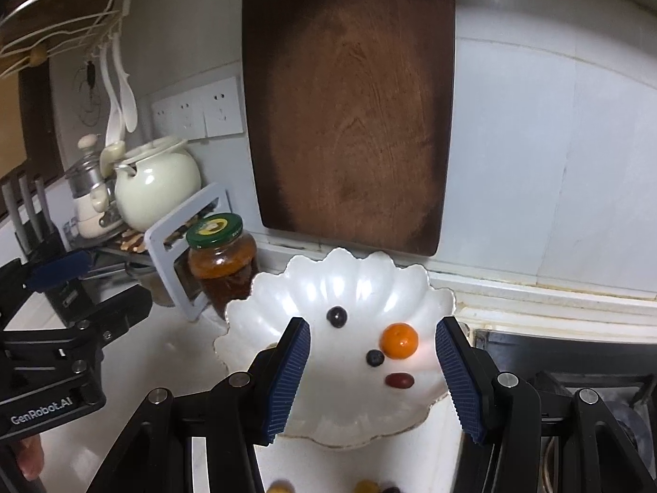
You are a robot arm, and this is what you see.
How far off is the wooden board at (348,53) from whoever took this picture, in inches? Roughly 10.6 in.
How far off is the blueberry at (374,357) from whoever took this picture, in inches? Roughly 12.8 in.
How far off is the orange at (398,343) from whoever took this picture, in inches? Roughly 12.8 in.
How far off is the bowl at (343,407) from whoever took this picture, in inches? Roughly 11.2 in.
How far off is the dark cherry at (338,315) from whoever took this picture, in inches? Roughly 14.8 in.
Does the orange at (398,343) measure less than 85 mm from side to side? Yes.
